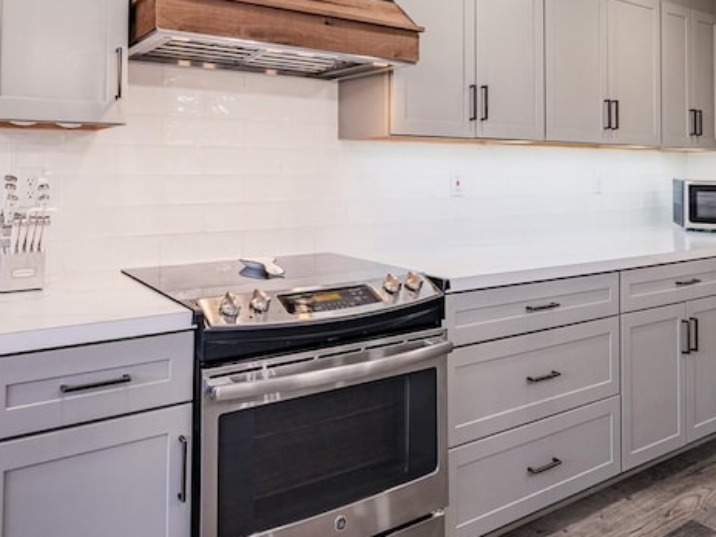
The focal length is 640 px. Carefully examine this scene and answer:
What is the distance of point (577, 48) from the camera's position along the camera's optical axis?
2.87 metres

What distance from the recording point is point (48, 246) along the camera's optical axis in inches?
77.1

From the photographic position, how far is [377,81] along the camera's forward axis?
2.33 meters

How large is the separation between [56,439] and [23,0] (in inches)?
43.9

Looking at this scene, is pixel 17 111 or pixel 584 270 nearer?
pixel 17 111

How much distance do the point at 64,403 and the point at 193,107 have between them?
1.20m

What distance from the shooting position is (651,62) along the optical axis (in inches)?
127

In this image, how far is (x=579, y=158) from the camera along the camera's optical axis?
341 cm

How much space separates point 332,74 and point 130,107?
0.76m

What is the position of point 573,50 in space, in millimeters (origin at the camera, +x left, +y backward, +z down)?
(-942, -2850, -961)

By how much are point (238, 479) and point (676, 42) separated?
311 centimetres

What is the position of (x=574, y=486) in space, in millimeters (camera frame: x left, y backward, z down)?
(-788, -2428, 798)

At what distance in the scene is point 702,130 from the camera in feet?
11.5

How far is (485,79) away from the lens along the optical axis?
2.54 metres

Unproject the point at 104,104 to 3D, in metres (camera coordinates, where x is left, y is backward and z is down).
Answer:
(0.71, -1.71, -0.46)

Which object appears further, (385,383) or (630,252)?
(630,252)

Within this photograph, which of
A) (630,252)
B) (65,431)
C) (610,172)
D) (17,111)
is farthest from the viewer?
(610,172)

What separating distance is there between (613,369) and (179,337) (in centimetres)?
174

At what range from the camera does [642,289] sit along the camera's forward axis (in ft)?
8.55

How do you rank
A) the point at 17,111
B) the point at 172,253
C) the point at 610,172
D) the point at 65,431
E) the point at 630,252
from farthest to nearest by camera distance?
the point at 610,172
the point at 630,252
the point at 172,253
the point at 17,111
the point at 65,431

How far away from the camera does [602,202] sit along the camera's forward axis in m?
3.56

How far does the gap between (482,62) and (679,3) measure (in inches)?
60.5

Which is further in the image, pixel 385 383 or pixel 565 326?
pixel 565 326
